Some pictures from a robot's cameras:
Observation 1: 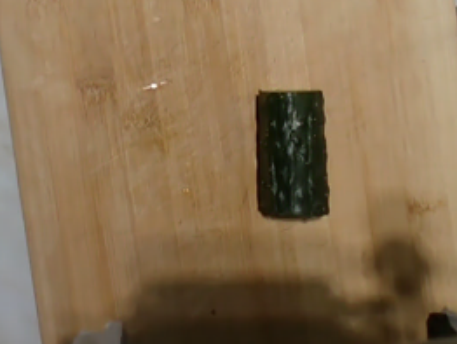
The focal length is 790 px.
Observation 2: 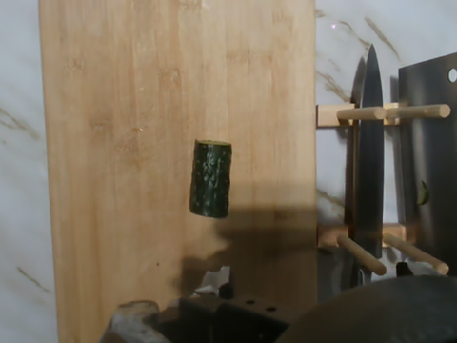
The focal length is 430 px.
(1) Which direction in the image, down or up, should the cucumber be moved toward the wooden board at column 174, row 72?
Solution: up
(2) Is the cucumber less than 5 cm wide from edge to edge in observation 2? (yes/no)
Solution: Yes
